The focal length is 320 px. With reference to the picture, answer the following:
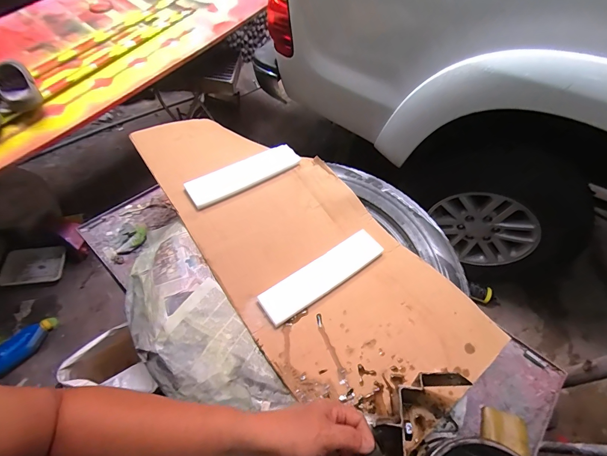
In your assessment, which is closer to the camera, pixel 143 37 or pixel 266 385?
pixel 266 385

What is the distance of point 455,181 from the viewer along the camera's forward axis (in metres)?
1.323

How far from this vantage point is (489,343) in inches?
22.89

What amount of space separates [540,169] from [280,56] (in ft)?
3.584

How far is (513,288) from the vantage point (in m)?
1.657

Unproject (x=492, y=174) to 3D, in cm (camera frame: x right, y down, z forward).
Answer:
(73.0, -20.7, 122.4)

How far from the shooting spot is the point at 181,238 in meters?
0.675

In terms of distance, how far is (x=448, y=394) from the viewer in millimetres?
530

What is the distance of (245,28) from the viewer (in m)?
2.299

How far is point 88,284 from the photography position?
1591 millimetres

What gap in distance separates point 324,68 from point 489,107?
724mm

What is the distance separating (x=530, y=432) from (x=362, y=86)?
4.743 ft

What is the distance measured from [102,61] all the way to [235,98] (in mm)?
1174

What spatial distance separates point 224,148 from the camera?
0.824 metres

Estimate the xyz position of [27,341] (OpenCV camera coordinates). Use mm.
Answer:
(-1214, 499, 1391)

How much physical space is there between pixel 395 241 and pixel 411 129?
0.648 meters

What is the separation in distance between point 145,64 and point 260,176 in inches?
35.05

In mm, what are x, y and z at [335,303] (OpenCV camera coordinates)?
(64, 154, 645)

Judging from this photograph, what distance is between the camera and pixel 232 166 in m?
0.782

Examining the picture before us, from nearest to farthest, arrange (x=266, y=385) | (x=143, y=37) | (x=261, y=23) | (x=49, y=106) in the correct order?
(x=266, y=385) < (x=49, y=106) < (x=143, y=37) < (x=261, y=23)

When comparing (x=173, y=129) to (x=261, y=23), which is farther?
(x=261, y=23)

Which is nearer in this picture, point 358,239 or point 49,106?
point 358,239

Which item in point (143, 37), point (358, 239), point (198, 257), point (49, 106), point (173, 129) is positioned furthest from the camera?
point (143, 37)
